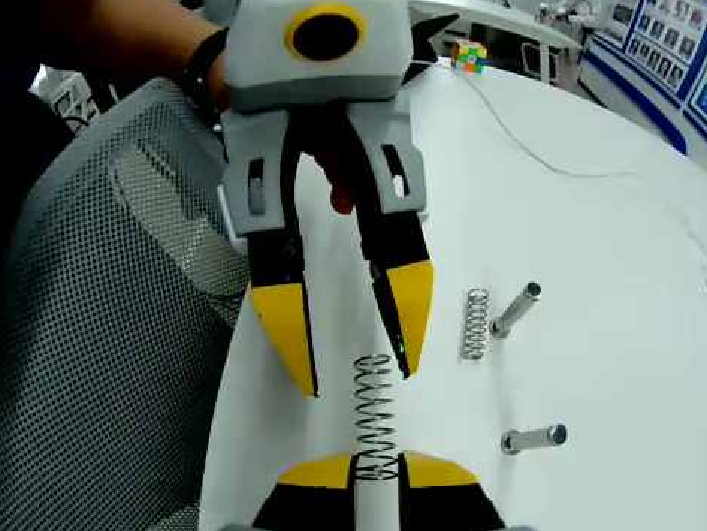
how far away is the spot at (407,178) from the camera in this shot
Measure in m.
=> 0.131
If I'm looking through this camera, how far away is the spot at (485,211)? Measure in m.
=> 0.278
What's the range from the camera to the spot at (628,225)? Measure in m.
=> 0.281
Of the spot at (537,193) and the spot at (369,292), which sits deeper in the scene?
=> spot at (537,193)
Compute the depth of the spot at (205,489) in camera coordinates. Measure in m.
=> 0.150
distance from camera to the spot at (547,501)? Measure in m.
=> 0.136
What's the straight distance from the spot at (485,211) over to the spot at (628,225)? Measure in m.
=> 0.216
